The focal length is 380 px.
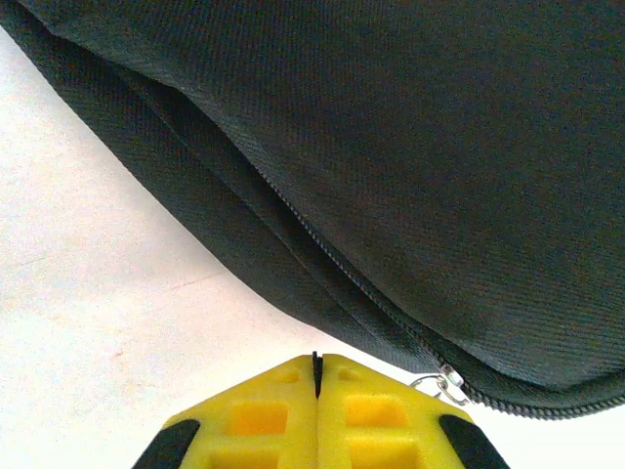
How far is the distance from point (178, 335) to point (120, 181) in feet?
0.183

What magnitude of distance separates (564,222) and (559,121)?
0.036m

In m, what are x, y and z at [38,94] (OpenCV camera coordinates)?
(-0.082, -0.041, 0.113)

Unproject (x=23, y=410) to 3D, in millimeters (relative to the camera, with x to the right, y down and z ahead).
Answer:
(-95, 59, 125)

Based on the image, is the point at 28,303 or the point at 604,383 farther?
the point at 28,303

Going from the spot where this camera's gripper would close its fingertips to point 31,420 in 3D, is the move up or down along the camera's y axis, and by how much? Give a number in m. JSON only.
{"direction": "down", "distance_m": 0.028}

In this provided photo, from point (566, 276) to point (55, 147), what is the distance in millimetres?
150

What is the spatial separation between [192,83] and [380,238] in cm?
6.0

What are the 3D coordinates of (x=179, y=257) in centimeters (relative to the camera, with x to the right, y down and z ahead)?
(-4.6, 0.9, 13.0)

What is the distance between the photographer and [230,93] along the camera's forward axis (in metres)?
0.095

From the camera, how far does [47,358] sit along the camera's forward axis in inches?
4.91

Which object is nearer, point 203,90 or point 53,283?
point 203,90

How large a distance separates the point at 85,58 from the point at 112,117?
0.057ft

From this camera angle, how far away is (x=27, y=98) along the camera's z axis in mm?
113

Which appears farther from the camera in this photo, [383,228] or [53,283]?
[53,283]

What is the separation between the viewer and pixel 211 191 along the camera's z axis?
0.111m

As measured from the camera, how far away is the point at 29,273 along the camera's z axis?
0.393 feet

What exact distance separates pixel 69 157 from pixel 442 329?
0.120m

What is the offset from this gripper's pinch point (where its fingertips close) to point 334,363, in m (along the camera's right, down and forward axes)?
(0.003, -0.006, -0.009)

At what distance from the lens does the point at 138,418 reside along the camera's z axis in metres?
0.135

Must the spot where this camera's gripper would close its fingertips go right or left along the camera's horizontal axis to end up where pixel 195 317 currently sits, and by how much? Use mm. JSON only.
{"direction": "left", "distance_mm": 43}

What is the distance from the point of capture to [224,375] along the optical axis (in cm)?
14.1

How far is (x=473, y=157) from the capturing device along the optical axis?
11.0 cm

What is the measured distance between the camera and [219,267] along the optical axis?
0.134 metres

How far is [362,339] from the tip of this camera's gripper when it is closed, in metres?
0.031
